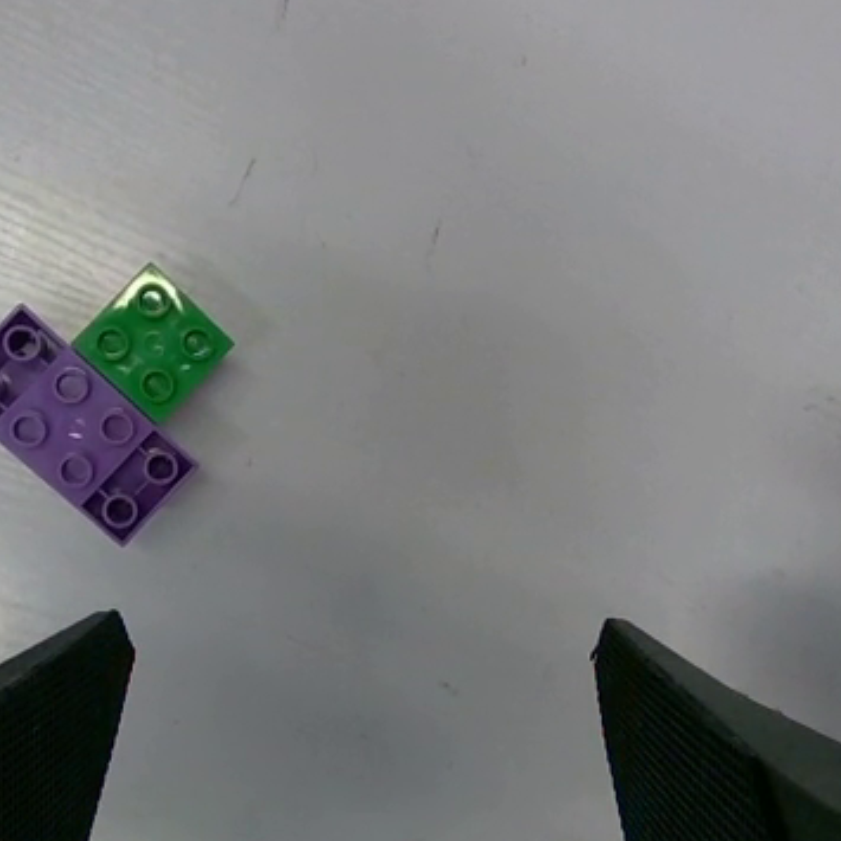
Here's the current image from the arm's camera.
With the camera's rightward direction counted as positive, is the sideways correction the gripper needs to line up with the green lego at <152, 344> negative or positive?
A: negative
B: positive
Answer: A
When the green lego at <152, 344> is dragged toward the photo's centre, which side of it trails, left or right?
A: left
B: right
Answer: A
